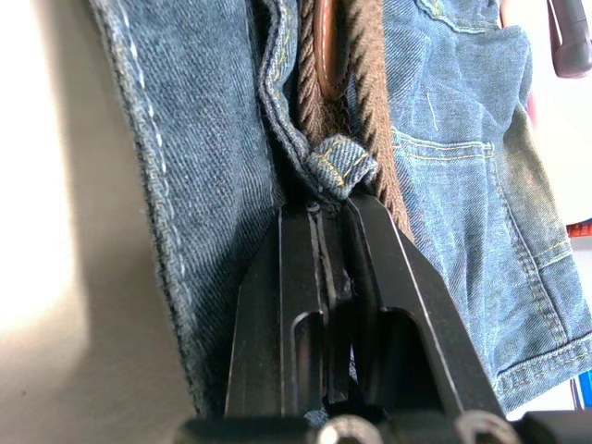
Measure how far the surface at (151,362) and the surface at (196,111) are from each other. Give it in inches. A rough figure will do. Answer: approximately 2 inches
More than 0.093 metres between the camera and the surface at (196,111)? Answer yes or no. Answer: no
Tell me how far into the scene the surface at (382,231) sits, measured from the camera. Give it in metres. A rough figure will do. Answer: approximately 0.07 metres
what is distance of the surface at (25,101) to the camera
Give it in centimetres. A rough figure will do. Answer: approximately 7 centimetres
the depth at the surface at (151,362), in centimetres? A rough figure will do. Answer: approximately 7 centimetres
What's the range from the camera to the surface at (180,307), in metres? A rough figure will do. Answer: approximately 0.07 metres
